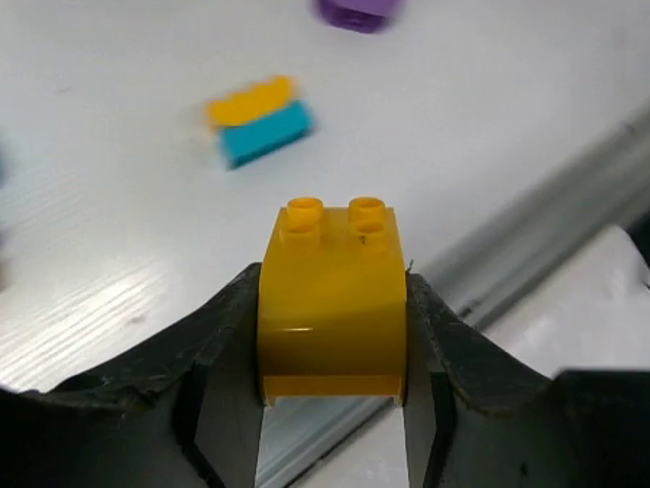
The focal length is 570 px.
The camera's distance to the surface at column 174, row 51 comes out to 40.4 cm.
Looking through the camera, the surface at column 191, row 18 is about 40.9 cm away.
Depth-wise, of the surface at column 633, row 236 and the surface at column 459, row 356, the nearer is the surface at column 459, row 356.
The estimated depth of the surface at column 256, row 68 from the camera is 41.6 cm.
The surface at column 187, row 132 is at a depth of 40.0 cm.
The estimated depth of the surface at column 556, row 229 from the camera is 47.5 cm.
